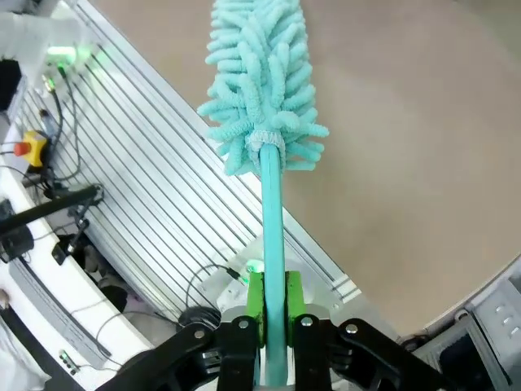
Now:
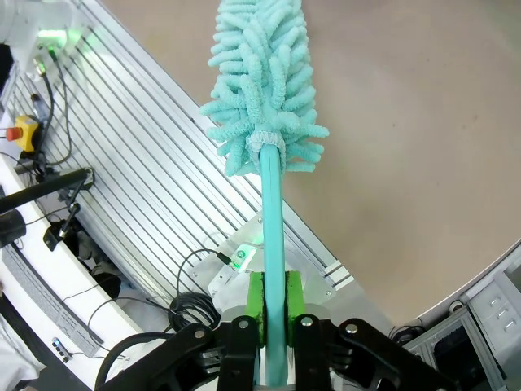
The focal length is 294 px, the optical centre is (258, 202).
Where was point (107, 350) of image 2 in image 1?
[115, 363]
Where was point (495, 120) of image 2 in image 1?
[495, 132]
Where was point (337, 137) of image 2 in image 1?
[343, 154]
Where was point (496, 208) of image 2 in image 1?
[498, 218]
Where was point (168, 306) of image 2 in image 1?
[176, 320]
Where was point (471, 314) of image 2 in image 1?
[476, 322]
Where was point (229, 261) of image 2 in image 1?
[238, 275]
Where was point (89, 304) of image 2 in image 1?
[98, 317]
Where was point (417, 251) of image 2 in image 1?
[421, 262]
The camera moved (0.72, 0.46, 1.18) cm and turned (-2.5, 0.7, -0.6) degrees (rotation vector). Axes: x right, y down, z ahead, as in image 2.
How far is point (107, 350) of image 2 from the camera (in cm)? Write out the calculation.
Match in image 1: (115, 363)
Lens distortion: too large to triangulate
Estimated depth ≈ 70.3 cm
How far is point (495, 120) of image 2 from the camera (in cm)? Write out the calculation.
Match in image 1: (495, 132)
Lens distortion: too large to triangulate
Estimated depth ≈ 30.6 cm
